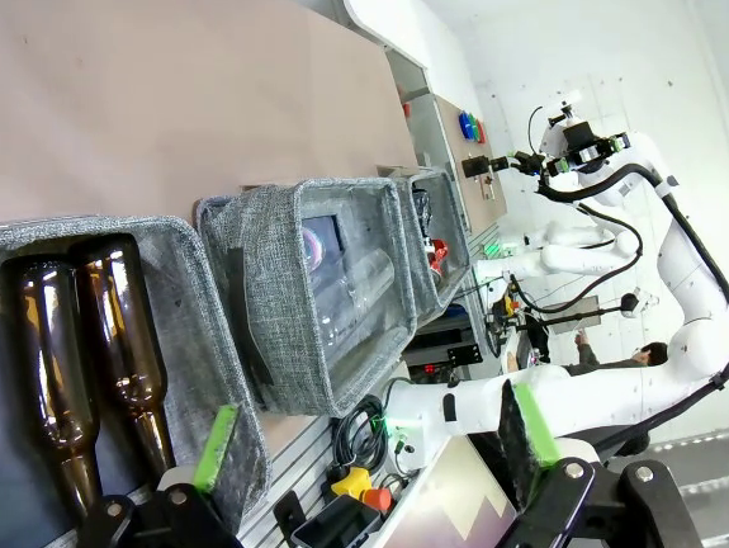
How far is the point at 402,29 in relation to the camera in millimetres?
1275

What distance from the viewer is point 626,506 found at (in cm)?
8.5

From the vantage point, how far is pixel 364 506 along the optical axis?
65.9cm

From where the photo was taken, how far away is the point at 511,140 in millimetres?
3404

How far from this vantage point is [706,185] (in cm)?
274.4

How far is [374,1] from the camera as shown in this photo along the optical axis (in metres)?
1.096

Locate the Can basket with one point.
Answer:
[421,194]

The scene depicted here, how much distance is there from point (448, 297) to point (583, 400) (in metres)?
0.312

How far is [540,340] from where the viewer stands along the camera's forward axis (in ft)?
9.045

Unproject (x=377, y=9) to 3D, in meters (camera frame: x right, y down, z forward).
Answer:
(0.036, -0.706, 1.093)

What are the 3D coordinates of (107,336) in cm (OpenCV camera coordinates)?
(-17.0, 4.1, 27.0)

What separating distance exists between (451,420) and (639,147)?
64.1 centimetres

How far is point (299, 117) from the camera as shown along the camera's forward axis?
62.3 centimetres

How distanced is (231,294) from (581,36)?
3.553 m

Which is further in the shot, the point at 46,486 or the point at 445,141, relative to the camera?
the point at 445,141

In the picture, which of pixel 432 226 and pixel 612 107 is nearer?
pixel 432 226

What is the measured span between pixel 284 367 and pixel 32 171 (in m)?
0.266

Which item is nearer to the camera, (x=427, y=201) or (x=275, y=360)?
(x=275, y=360)
